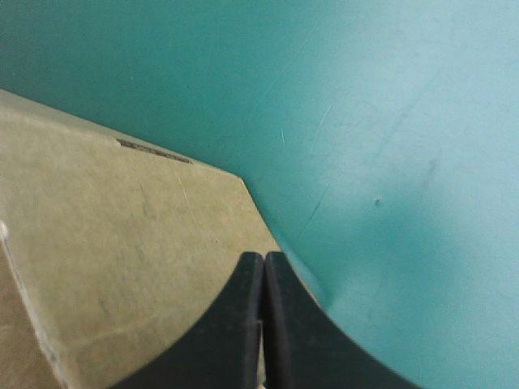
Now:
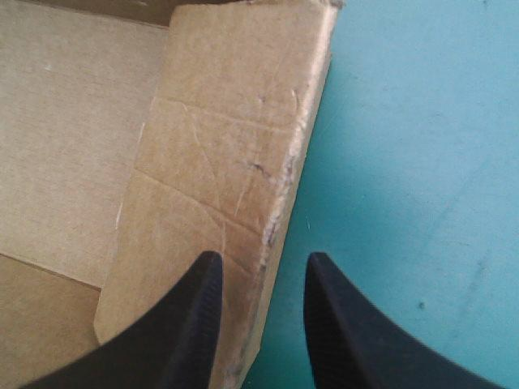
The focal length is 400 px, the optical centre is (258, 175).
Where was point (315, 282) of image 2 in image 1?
on the gripper
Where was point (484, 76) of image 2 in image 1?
out of view
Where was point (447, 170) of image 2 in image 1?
[399, 81]
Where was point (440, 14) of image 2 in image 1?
out of view
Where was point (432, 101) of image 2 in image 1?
[388, 21]
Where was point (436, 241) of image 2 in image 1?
[388, 144]
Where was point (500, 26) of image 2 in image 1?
out of view
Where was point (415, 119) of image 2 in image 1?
[373, 38]
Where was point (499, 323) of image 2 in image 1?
[444, 218]
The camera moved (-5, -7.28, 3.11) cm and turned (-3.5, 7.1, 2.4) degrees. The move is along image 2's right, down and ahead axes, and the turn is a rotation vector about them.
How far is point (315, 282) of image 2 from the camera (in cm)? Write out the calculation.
Same point in image 1: it moves with the camera, so can't triangulate
Depth ~ 10.1 cm
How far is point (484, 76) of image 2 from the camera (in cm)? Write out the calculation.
Same point in image 1: out of view, so can't triangulate
Depth ~ 21.3 cm
